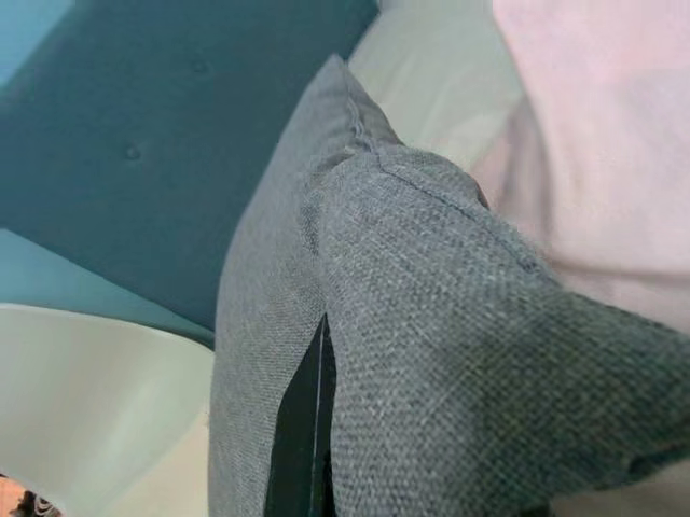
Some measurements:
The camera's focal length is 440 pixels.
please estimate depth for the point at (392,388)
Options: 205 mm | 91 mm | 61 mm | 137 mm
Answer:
61 mm
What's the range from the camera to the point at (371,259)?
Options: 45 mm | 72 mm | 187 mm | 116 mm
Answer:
72 mm
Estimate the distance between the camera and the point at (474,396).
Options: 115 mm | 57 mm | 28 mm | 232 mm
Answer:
57 mm
